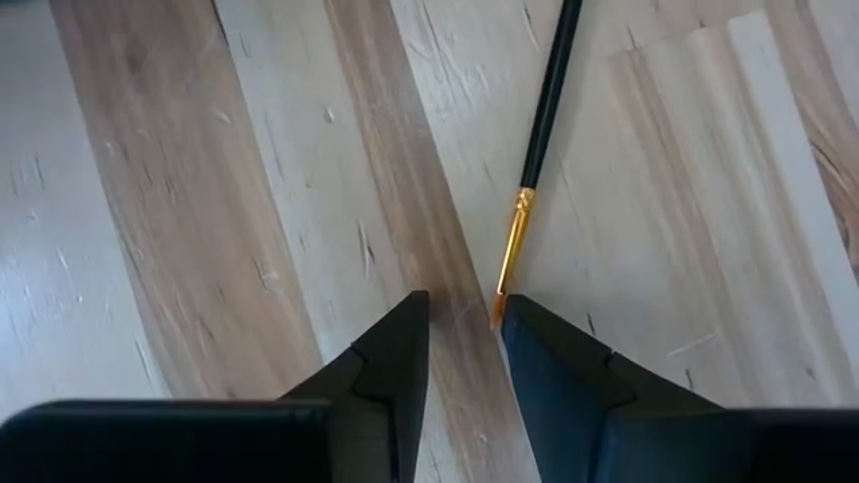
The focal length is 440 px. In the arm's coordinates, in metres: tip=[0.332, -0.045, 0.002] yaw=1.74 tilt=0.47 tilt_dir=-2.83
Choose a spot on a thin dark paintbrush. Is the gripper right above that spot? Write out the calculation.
Thin dark paintbrush: pixel (568, 22)
Going straight down, the gripper lands at: (472, 320)
Error right in the picture ≈ 0.024 m
Error up in the picture ≈ 0.073 m
Picture right, in the arm's axes = (cos(yaw), sin(yaw)) = (cos(1.74), sin(1.74)) = (-0.168, 0.986)
Picture up, in the arm's axes = (-sin(yaw), cos(yaw)) = (-0.986, -0.168)
Move = error right × picture right + error up × picture up = 0.024 × (-0.168, 0.986) + 0.073 × (-0.986, -0.168) = (-0.076, 0.011) m
Target = tip + move = (0.332, -0.045) + (-0.076, 0.011) = (0.256, -0.034) m
Length of the move = √((-0.076)² + 0.011²) = 0.077 m
Lined up (within 0.02 m)? 0.077 ≥ 0.02, so no
